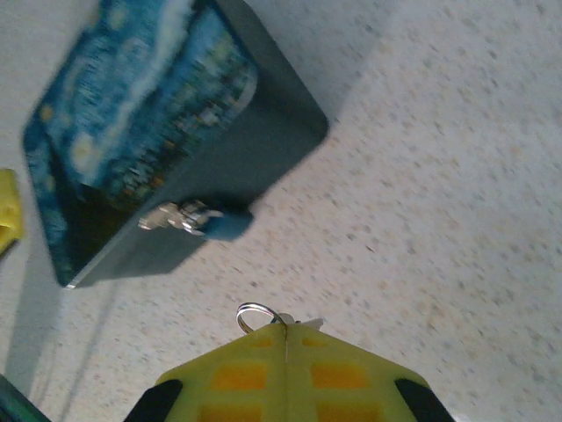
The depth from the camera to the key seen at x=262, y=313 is 21.2 cm.
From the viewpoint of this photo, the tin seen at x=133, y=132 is 17.0 cm away.
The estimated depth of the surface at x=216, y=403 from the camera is 5.9 cm.
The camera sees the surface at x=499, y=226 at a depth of 14.9 cm.
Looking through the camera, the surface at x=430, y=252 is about 16.3 cm away.
